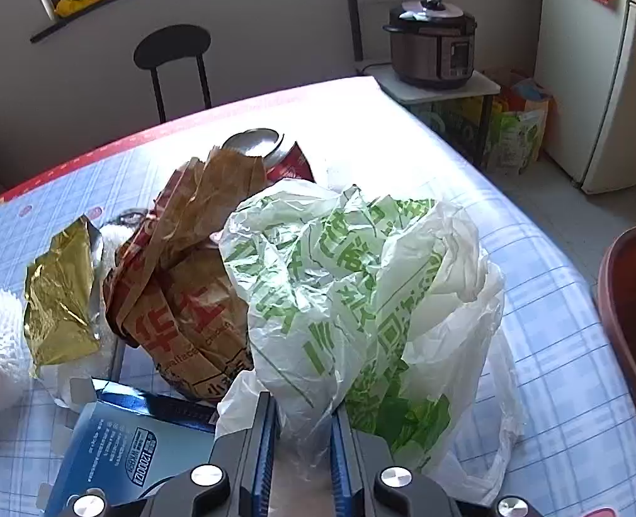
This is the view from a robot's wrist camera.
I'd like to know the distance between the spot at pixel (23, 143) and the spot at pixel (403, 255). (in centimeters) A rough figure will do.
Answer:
152
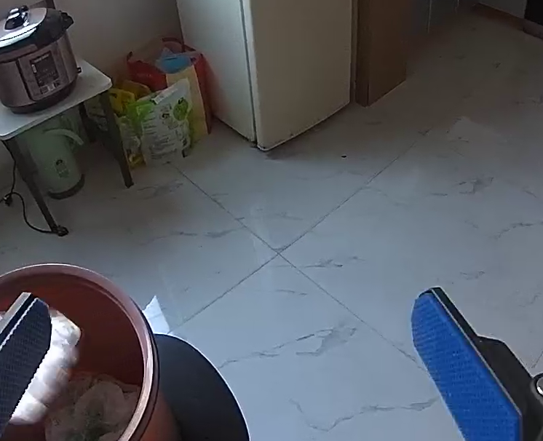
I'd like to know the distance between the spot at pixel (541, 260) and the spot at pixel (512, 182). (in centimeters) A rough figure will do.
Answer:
35
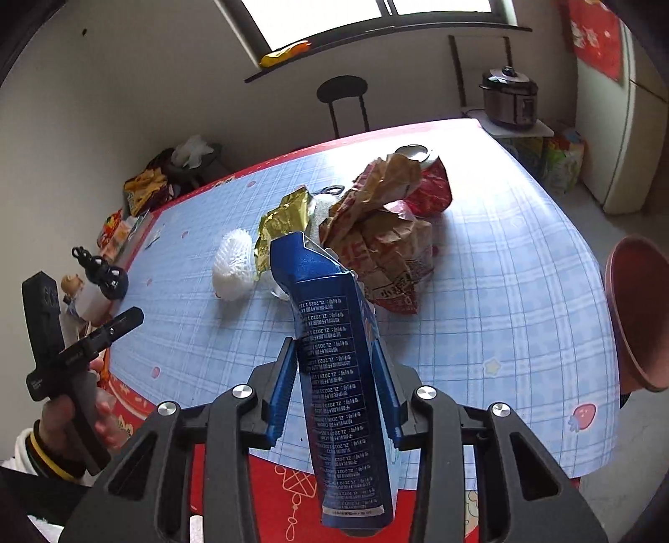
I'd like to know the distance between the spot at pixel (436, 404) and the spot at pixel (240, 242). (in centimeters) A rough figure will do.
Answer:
38
